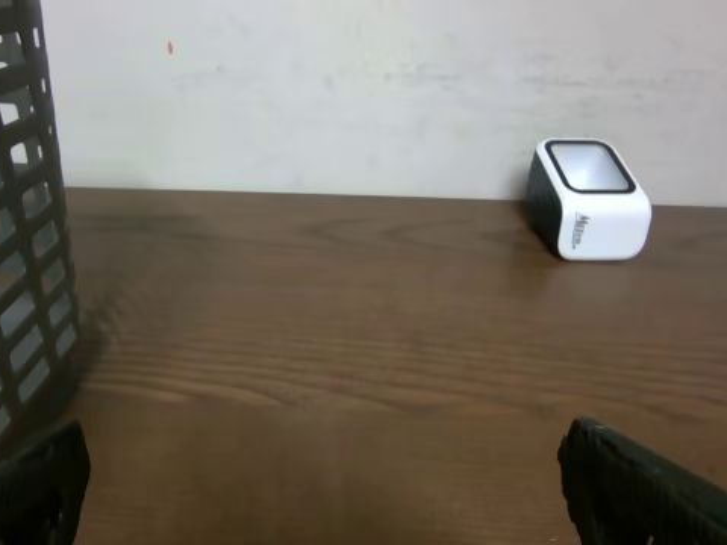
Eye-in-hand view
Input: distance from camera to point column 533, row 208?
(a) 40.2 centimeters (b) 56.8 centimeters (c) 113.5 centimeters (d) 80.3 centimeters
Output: (b) 56.8 centimeters
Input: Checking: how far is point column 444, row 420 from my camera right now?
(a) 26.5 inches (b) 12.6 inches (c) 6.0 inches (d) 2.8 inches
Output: (b) 12.6 inches
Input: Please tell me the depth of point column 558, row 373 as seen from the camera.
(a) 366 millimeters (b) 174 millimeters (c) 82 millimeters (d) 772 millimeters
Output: (a) 366 millimeters
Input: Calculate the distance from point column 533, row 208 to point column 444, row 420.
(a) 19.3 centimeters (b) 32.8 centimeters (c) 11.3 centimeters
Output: (b) 32.8 centimeters
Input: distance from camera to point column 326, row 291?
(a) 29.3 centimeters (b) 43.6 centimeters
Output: (b) 43.6 centimeters
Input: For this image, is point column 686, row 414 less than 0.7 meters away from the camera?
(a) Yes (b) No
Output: (a) Yes
